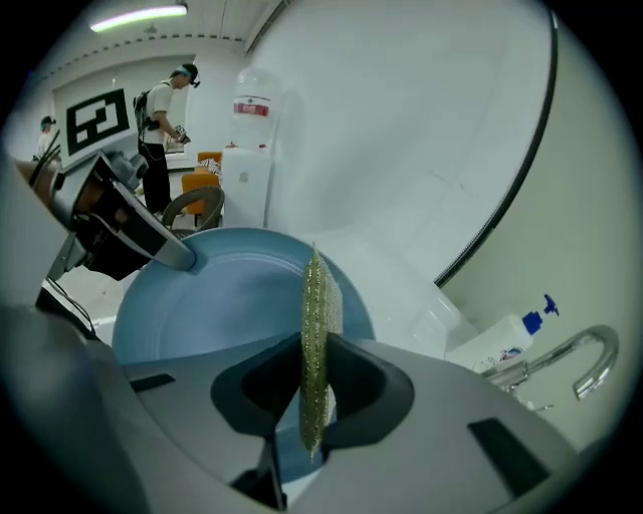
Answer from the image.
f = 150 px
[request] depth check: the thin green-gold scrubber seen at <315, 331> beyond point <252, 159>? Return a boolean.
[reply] False
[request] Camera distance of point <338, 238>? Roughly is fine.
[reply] 37 cm.
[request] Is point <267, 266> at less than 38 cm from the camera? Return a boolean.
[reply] True
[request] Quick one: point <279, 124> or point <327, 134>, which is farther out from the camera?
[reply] Point <279, 124>.
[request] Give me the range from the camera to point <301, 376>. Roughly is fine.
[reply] 9 cm.
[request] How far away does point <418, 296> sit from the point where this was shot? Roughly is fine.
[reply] 29 cm.
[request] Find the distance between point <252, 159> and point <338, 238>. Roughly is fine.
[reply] 78 cm.
